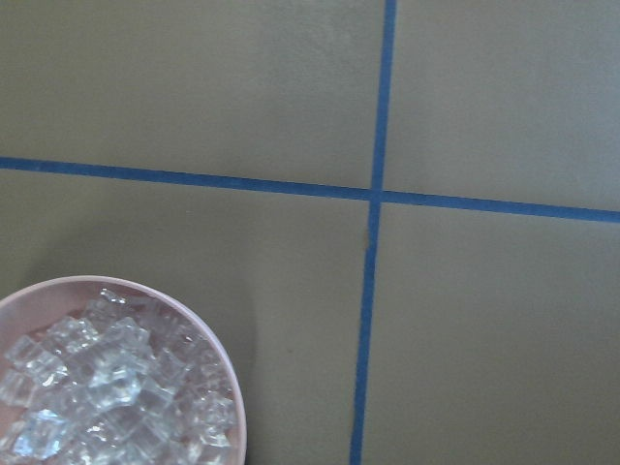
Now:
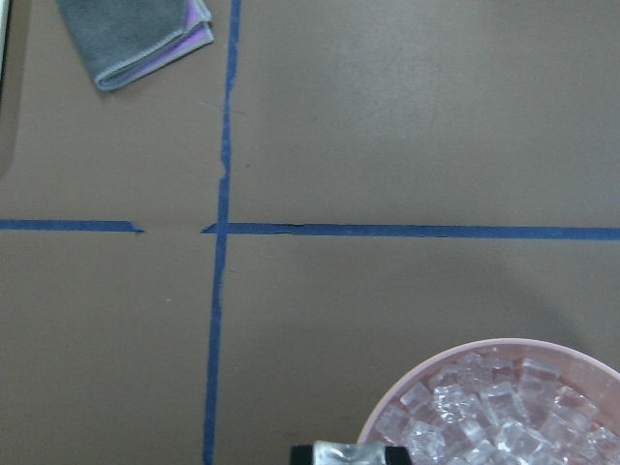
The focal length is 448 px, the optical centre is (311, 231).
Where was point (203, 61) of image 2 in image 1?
out of view
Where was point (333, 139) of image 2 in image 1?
[28, 70]
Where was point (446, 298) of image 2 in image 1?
[125, 239]
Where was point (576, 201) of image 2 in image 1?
[258, 154]
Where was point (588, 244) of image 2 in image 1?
[263, 196]
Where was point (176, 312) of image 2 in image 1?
out of view
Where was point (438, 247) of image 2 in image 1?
[123, 189]
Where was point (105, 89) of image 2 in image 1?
out of view
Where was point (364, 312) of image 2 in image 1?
[45, 248]
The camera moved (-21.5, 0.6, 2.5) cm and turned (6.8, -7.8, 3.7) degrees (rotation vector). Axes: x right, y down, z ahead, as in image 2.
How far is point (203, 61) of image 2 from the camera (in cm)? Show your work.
In image 1: out of view, so can't triangulate
Depth by eye ≈ 42.8 cm
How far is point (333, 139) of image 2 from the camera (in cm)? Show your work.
In image 1: (28, 70)
Lens distortion: small
Corrected for the turn = (28, 70) rotated by (-6.8, 7.8, -3.7) degrees = (107, 152)
Parallax in x = 107 - 333 = -226 px
Pixels from centre = 107 - 311 = -204 px
Depth = (focal length · move right - pixels from centre · move ahead) / parallax = (448 · (-21.5) - (-204) · 2.5) / (-226) = (-9632 - (-510)) / (-226) = -9122 / (-226) = 40.4 cm
